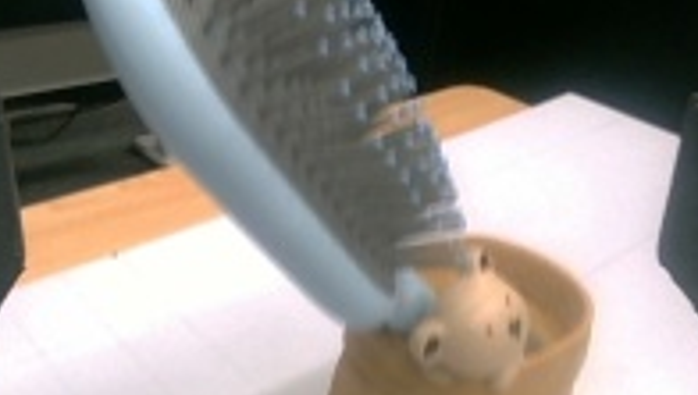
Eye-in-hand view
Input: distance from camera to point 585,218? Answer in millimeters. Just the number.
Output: 455
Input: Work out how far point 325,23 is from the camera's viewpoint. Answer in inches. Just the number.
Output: 5.7
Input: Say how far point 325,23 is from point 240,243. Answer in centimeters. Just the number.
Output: 26.5
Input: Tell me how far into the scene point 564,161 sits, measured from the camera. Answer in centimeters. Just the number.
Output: 52.0
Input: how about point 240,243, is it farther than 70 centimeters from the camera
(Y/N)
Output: N
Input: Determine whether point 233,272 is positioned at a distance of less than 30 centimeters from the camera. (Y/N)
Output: N
